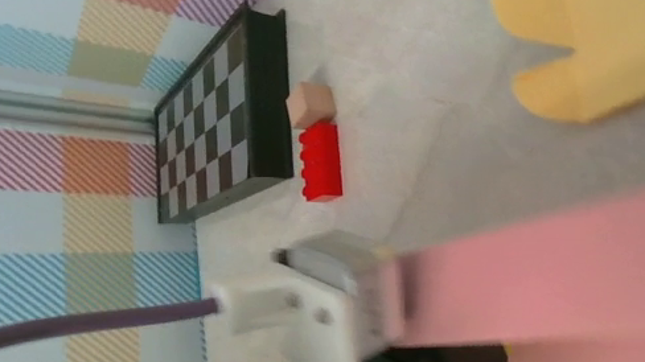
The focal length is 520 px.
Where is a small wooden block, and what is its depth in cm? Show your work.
Pixel: (311, 105)
Endpoints: (287, 109), (332, 98)
Apparent span = sqrt((332 - 287)**2 + (109 - 98)**2) = 46 px
True span ~ 4.1 cm
Distance from the camera = focal length * true span / apparent span = 520 * 4.1 / 46 = 46.3 cm
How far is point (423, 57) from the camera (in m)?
0.37
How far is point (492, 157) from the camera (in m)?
0.32
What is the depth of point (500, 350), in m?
0.26
